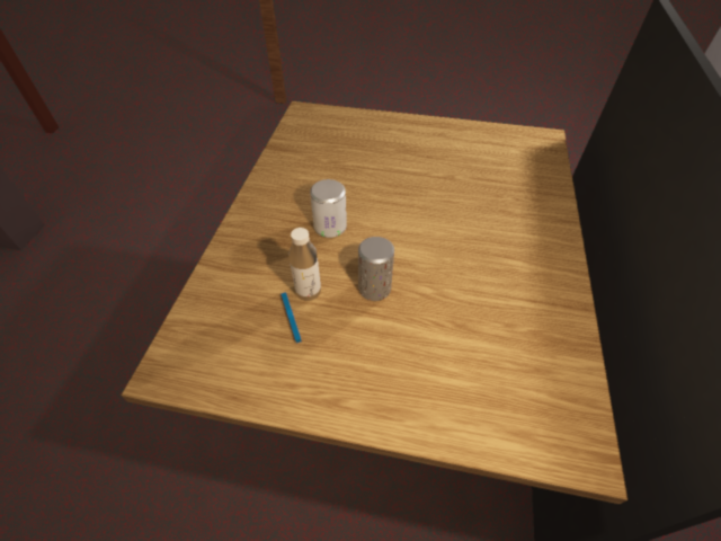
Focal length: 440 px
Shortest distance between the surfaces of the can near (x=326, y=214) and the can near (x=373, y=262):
13 cm
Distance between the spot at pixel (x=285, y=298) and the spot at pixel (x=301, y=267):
10 cm
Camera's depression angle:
50°
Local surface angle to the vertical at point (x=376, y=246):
90°
